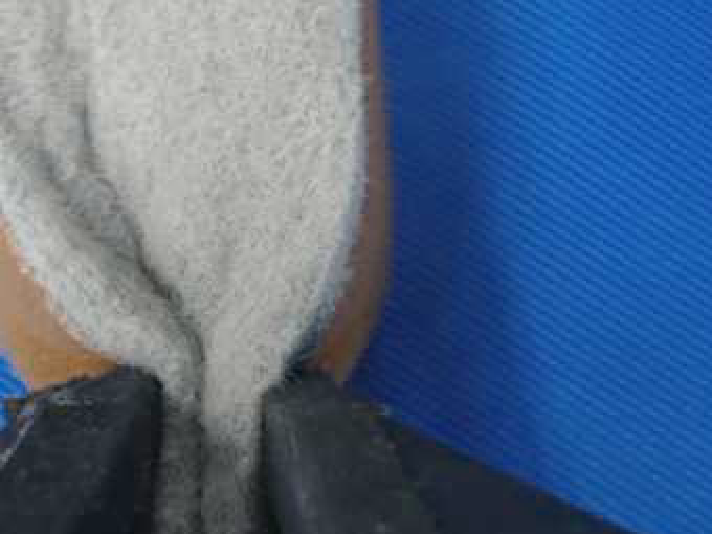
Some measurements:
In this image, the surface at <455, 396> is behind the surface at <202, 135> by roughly 28 mm.
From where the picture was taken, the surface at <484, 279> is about 184 mm away.
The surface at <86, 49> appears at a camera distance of 155 mm.
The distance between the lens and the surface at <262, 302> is 145 mm.
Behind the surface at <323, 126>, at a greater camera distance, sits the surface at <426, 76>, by 38 mm.
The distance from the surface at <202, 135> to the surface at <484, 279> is 49 mm.
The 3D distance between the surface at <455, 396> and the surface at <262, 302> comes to 44 mm.
